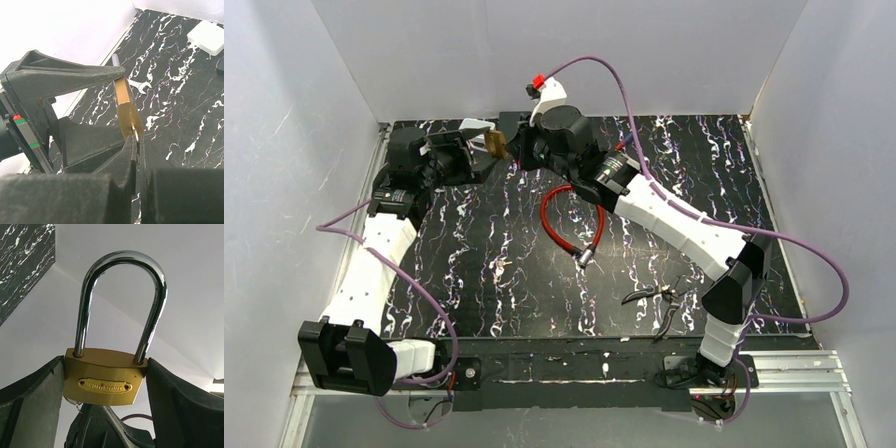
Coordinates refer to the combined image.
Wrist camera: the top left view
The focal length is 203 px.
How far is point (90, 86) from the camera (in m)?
0.155
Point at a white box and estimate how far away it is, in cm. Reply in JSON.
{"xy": [208, 37], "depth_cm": 54.8}
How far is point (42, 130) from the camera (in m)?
0.169
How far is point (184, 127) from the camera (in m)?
0.494
